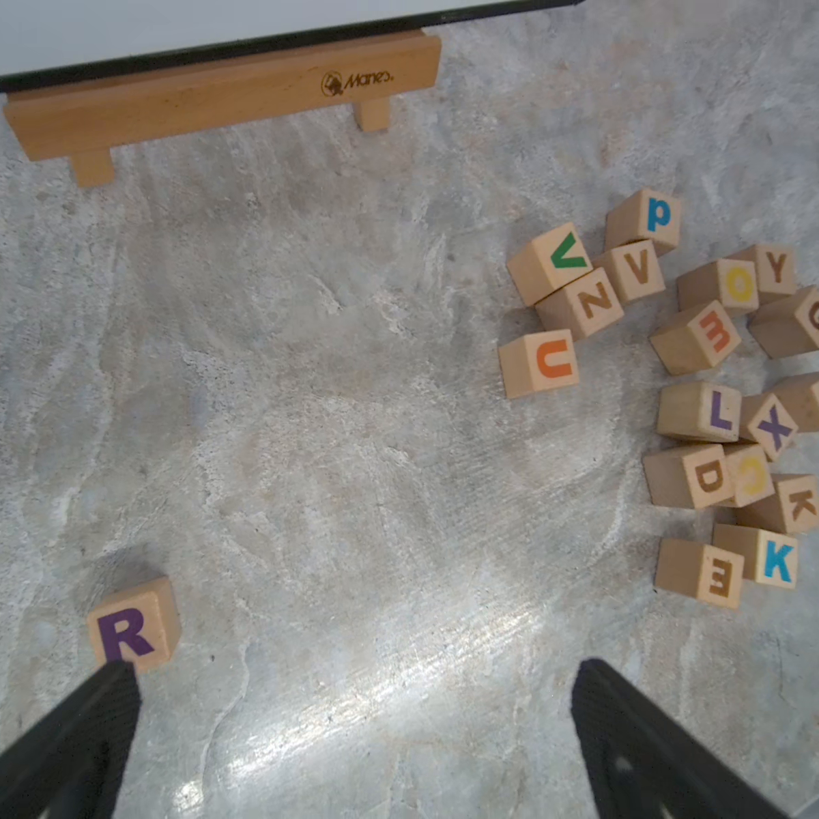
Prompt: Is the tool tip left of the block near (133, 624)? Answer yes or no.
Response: no

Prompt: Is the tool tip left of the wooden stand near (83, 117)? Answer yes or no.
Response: no

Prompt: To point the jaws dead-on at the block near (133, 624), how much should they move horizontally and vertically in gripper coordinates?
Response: left by 9.7 cm, then down by 7.5 cm

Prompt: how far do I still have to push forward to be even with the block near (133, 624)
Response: ~7.6 cm

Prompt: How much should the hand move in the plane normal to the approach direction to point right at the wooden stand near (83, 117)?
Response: left by 11.2 cm, then up by 10.6 cm

